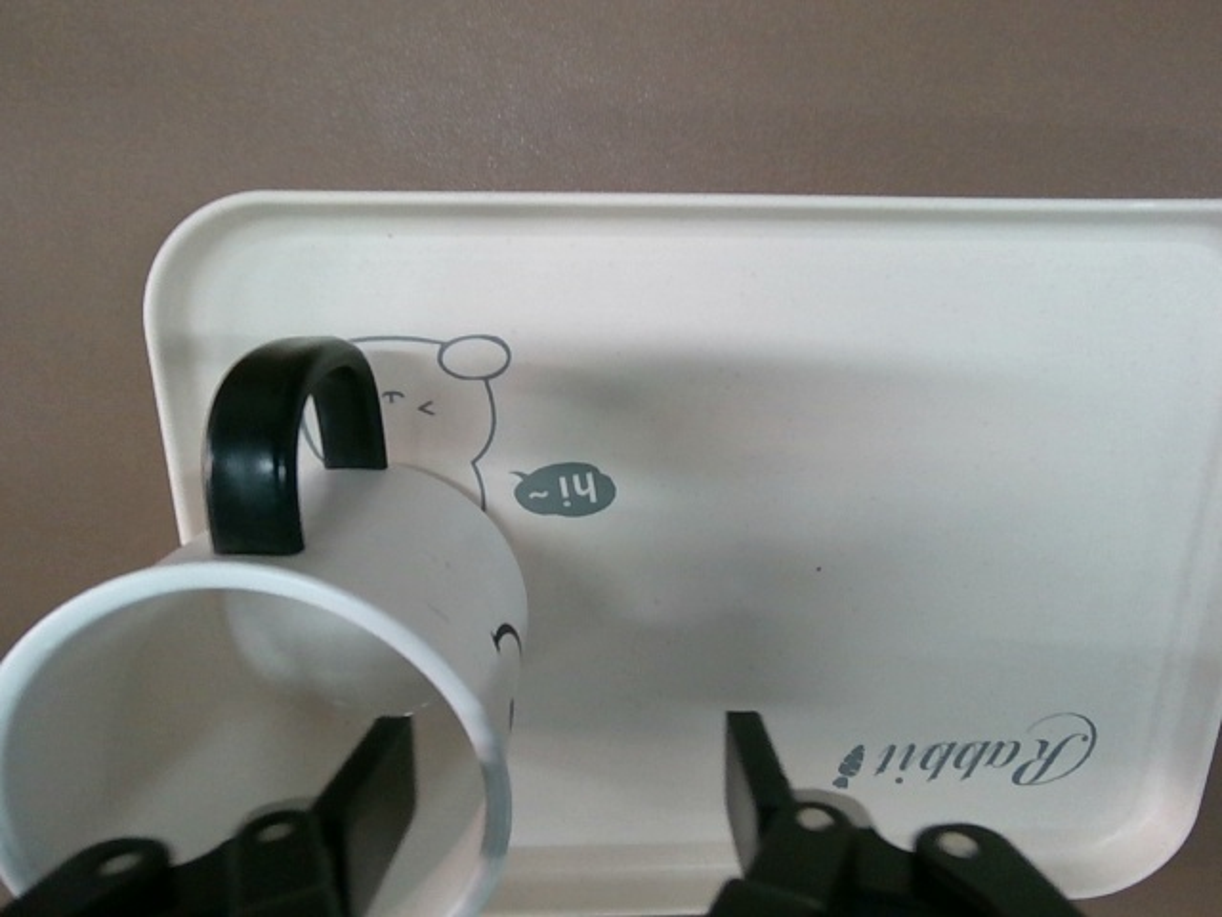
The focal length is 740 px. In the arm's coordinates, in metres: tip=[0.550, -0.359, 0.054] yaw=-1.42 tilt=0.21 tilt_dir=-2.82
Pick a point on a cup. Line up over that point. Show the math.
Cup: pixel (268, 707)
Spot straight below the gripper: (574, 621)
Error right in the picture ~ -0.089 m
Error up in the picture ~ -0.018 m
Picture right, in the arm's axes = (cos(yaw), sin(yaw)) = (cos(-1.42), sin(-1.42)) = (0.150, -0.989)
Picture up, in the arm's axes = (-sin(yaw), cos(yaw)) = (0.989, 0.150)
Move = error right * picture right + error up * picture up = -0.089 * (0.150, -0.989) + (-0.018) * (0.989, 0.150) = (-0.031, 0.085) m
Goal = tip + move = (0.550, -0.359) + (-0.031, 0.085) = (0.519, -0.274) m
Length of the move = sqrt((-0.031)**2 + 0.085**2) = 0.090 m
Already lined up (within 0.02 m)? 0.090 >= 0.02, so no
